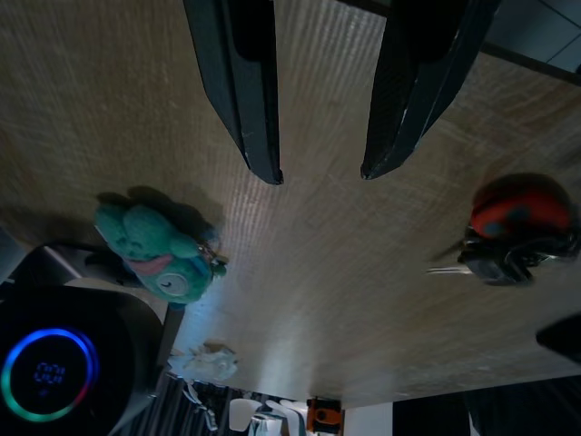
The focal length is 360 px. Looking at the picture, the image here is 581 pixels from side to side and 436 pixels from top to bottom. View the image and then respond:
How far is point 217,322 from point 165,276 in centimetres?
25.3

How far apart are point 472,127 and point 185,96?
13.2 centimetres

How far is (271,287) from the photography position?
354mm

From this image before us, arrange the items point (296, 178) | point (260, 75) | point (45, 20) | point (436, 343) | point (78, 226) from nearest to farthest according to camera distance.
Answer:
point (260, 75), point (45, 20), point (296, 178), point (78, 226), point (436, 343)

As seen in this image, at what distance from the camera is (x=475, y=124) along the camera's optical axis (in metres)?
0.163

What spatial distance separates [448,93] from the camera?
7.2 centimetres

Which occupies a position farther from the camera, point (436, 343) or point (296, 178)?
point (436, 343)

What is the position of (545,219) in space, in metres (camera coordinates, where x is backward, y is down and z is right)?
(-0.191, -0.003, 0.134)

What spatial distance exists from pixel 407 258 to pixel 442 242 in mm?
33

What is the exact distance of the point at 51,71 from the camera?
166mm

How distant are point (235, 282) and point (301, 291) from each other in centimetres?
6.4

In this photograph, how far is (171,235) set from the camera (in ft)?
0.811

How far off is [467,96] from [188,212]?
179 millimetres

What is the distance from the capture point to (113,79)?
16.5 cm

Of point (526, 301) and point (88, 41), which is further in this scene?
point (526, 301)

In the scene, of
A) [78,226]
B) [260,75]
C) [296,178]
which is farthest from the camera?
[78,226]

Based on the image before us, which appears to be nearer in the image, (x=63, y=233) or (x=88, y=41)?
(x=88, y=41)

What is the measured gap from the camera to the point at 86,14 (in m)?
0.141

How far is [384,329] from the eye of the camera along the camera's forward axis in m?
0.421

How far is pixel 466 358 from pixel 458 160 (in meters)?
0.393

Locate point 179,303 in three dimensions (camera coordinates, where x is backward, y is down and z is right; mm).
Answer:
(-313, 68, -95)

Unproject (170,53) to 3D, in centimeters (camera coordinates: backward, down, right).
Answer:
(-15.2, -7.2, -5.0)

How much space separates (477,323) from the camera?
0.370 meters
